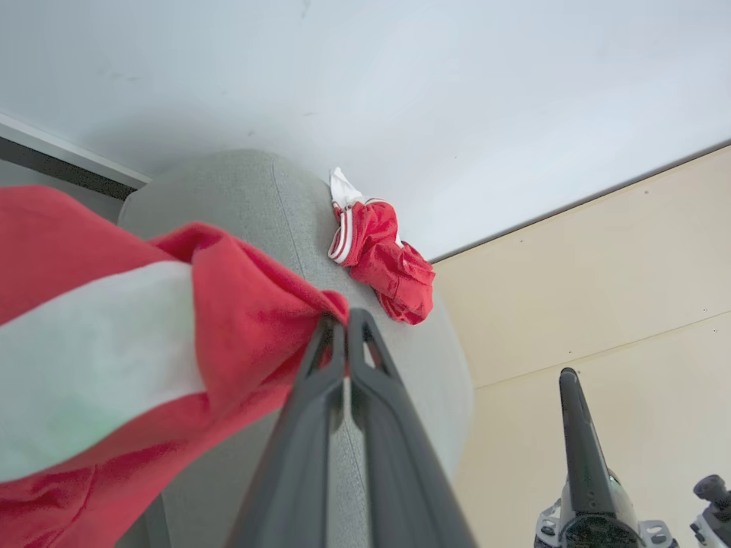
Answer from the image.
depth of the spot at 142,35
37.7 centimeters

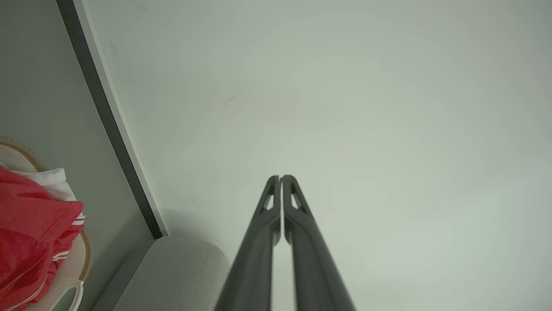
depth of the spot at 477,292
99.3 centimeters

